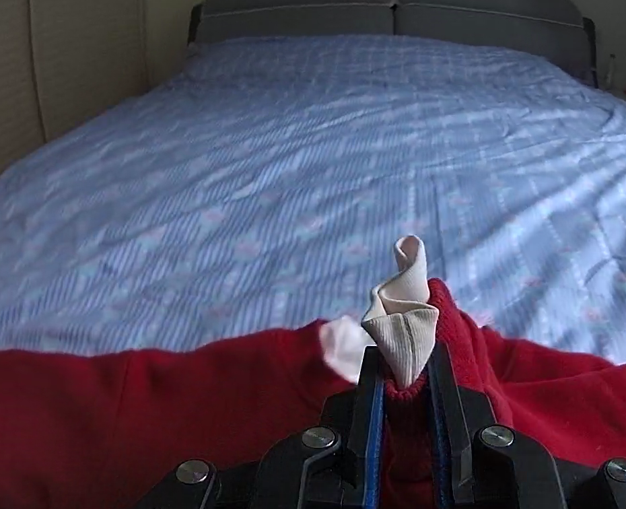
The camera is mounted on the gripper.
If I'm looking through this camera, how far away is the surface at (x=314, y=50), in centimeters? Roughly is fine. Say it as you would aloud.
One hundred thirty-three centimetres
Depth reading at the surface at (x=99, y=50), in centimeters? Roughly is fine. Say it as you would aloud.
One hundred sixty-six centimetres
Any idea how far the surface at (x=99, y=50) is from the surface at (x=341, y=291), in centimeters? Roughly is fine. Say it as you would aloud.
Two hundred centimetres
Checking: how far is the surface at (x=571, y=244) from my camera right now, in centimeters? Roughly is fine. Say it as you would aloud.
Thirty-six centimetres
